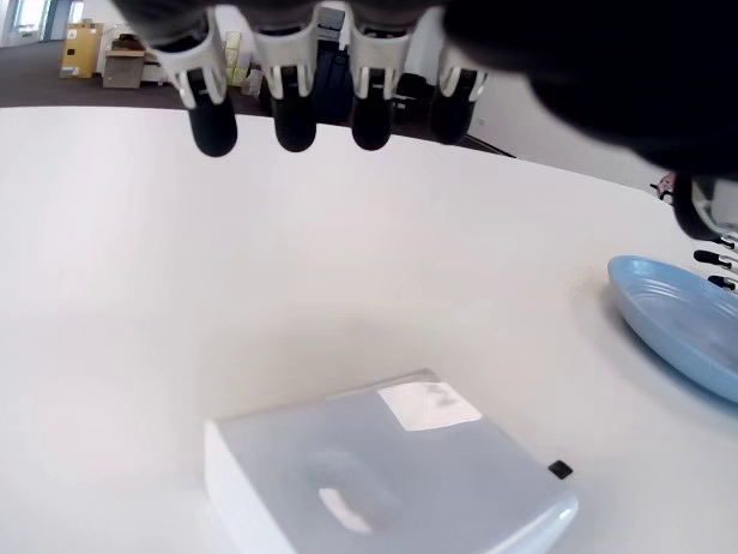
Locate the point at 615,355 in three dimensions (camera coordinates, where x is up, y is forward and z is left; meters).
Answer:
(-0.038, 0.222, -0.122)

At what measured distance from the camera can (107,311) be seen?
0.163 m

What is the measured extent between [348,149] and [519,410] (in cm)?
39.8

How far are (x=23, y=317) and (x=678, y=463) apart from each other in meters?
0.251

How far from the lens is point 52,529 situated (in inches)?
3.22

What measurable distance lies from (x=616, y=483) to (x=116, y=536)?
5.83 inches

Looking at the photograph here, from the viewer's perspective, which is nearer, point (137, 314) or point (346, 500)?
point (346, 500)

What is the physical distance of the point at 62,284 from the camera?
17.0 centimetres

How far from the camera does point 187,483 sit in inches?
4.28

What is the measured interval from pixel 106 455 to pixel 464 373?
5.03 inches

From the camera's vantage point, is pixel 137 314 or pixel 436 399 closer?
pixel 436 399

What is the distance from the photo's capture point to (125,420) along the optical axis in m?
0.121

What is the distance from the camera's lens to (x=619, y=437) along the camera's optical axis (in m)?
0.163

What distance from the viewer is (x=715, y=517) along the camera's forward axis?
0.407ft

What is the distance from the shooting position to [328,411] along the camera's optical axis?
0.106 meters

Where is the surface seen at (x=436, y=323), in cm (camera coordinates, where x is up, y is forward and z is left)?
(-2.0, 21.4, -2.9)

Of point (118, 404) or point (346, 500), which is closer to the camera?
point (346, 500)
